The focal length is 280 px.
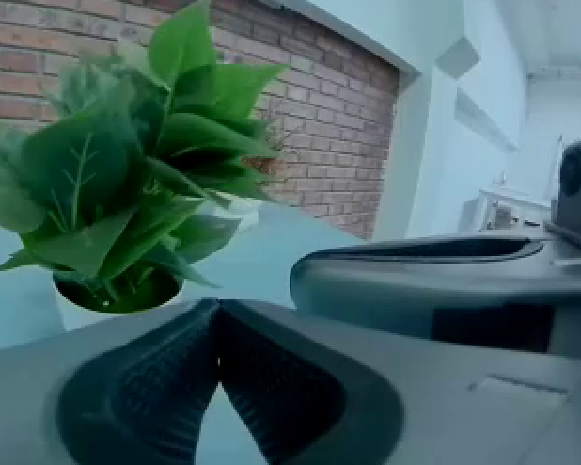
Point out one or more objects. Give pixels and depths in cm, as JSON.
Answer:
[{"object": "plant", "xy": [123, 166], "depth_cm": 12.9}]

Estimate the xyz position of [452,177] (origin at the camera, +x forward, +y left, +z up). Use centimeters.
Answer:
(240.5, -141.1, 41.0)

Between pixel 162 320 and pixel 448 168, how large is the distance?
8.559 feet

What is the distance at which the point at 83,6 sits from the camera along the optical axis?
15.92 inches

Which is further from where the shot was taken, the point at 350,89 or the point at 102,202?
the point at 350,89

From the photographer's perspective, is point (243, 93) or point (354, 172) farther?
point (354, 172)

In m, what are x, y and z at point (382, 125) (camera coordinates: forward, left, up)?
(1.425, -0.496, 0.531)

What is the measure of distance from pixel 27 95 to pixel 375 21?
4.002ft

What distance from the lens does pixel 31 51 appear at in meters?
0.370

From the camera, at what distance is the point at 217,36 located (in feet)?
2.214

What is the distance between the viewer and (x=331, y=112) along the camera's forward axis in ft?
3.679

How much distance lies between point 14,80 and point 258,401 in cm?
75.1

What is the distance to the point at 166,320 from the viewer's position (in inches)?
3.51

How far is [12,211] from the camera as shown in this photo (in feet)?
0.338

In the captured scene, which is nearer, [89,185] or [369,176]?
[89,185]

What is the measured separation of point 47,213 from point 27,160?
0.037 m

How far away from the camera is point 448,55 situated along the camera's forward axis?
1259mm

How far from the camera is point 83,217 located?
0.444 ft
